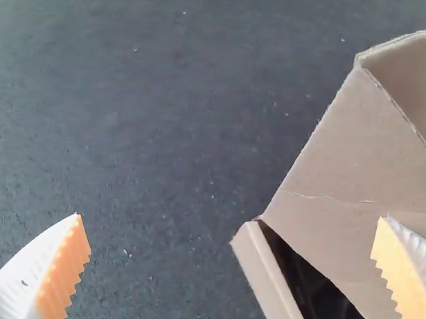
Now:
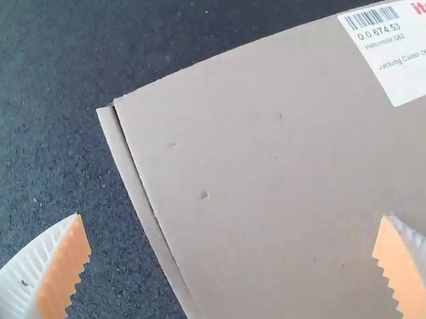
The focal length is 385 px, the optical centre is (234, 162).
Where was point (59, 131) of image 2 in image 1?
[154, 196]
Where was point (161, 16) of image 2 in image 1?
[248, 113]
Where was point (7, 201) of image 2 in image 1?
[93, 247]
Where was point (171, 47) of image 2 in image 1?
[257, 142]
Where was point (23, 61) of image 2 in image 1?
[116, 123]
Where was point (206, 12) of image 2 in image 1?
[286, 116]
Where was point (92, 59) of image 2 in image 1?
[187, 139]
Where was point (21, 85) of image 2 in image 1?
[113, 145]
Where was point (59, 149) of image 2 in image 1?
[153, 212]
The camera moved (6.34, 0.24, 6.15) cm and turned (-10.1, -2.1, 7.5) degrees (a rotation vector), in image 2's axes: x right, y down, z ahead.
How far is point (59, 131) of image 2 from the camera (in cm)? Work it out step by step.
Match in image 1: (154, 196)
Lens distortion: too large to triangulate
Depth by eye ≈ 22.1 cm
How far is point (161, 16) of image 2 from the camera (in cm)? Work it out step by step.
Match in image 1: (248, 113)
Lens distortion: too large to triangulate
Depth by eye ≈ 23.6 cm
